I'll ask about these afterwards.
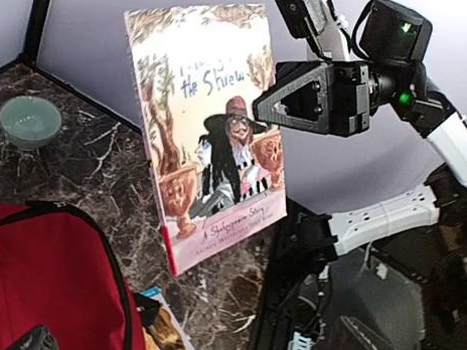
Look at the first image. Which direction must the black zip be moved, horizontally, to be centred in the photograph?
right
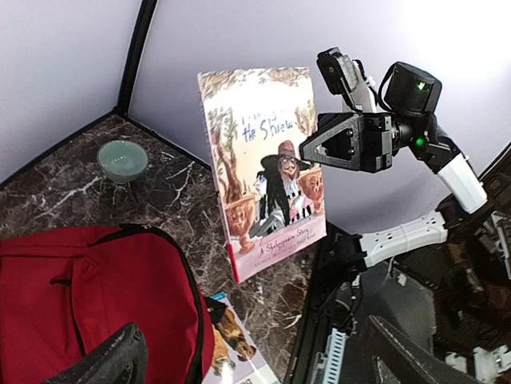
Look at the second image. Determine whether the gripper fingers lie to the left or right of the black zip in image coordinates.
right
